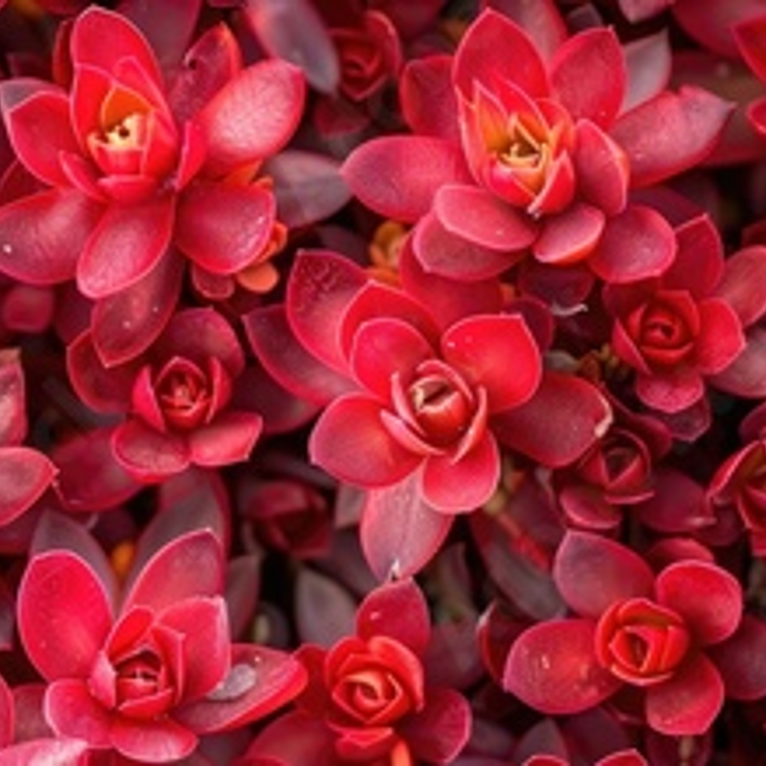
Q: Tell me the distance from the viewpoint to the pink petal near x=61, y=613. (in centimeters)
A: 49.3 centimeters.
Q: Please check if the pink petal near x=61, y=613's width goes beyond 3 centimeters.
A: No.
